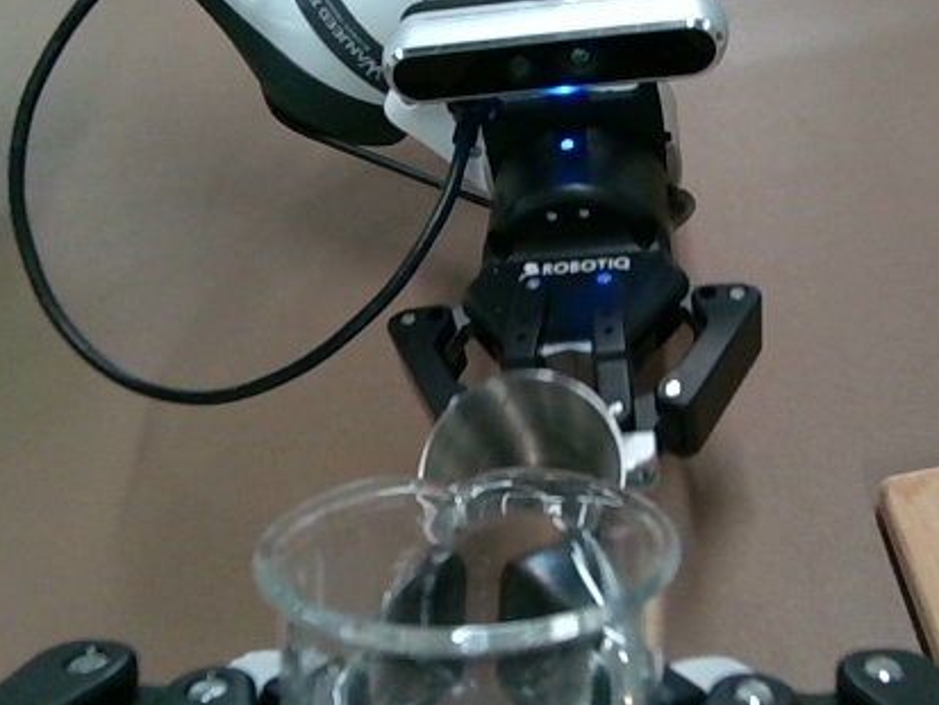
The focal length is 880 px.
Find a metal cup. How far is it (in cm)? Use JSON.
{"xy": [524, 430], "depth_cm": 23.9}
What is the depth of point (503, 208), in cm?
30.7
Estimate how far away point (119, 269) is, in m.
0.545
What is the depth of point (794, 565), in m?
0.335
